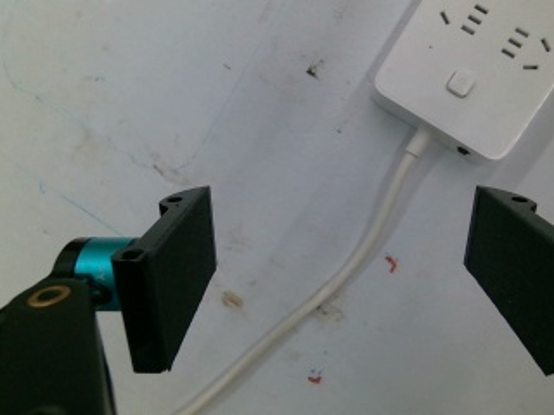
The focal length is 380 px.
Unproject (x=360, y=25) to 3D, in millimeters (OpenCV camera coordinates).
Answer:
(54, -118, 238)

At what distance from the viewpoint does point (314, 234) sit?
0.252 m

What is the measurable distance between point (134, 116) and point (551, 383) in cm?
33.2

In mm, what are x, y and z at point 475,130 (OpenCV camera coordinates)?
(110, -43, 200)

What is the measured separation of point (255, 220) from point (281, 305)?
6.1cm

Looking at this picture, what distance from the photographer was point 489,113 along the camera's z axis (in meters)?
0.198

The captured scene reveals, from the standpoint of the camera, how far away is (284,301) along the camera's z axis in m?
0.259

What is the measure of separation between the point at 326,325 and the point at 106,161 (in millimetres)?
195

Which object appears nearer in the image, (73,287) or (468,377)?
(73,287)

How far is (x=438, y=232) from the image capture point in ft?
0.769

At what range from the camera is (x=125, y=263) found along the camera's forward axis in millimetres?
75

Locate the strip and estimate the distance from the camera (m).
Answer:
(496, 70), 0.196 m

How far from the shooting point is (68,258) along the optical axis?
0.276 ft

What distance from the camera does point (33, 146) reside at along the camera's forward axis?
0.964 ft

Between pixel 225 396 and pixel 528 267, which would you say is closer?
pixel 528 267

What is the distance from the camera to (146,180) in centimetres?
27.6

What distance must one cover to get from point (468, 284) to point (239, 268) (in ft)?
0.500

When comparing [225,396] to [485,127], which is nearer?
[485,127]
